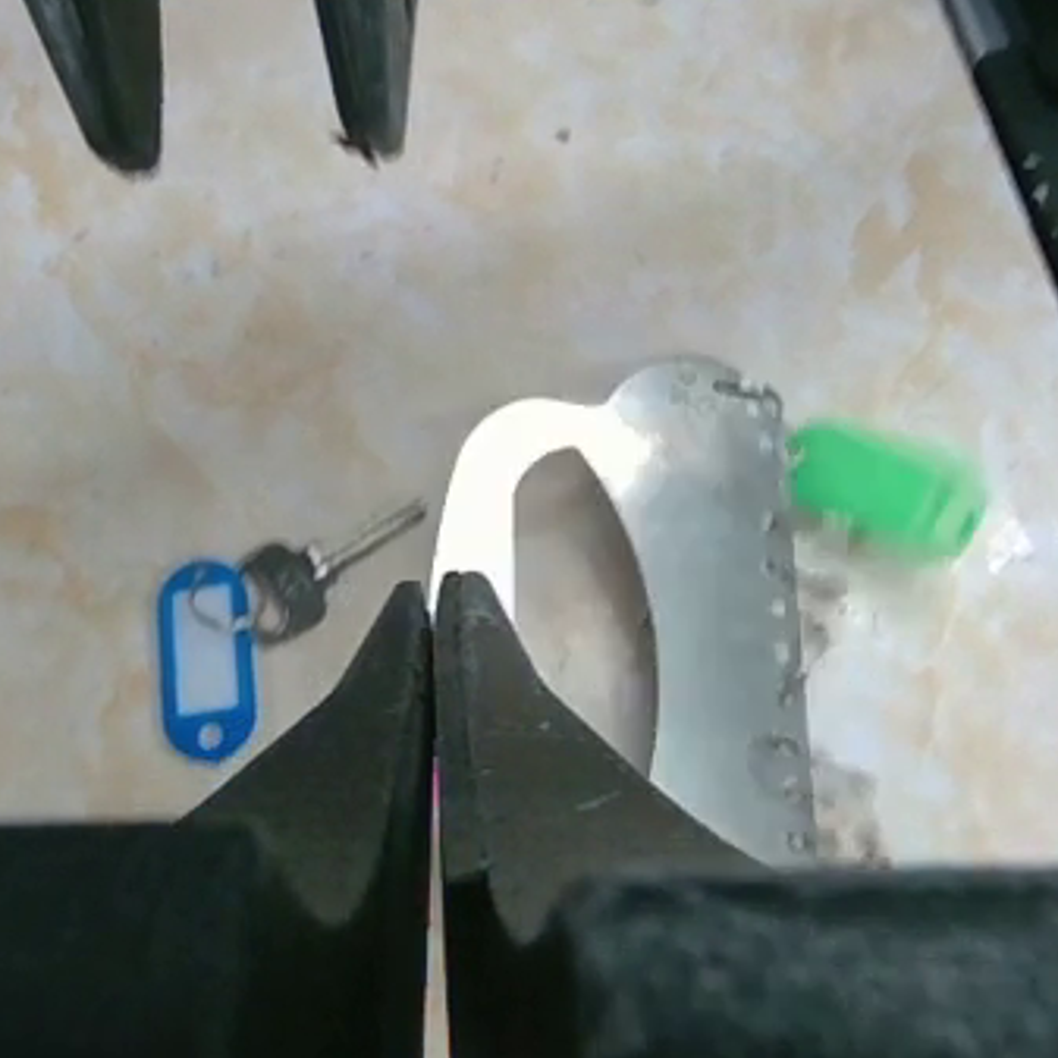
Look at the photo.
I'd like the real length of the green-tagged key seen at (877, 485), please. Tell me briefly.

Around 4.5cm long.

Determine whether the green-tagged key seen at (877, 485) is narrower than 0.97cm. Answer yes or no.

No

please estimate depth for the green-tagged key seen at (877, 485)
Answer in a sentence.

It's roughly 31.8cm from the lens.

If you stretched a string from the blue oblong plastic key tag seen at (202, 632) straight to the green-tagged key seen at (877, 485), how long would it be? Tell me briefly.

Looks like 16.4cm.

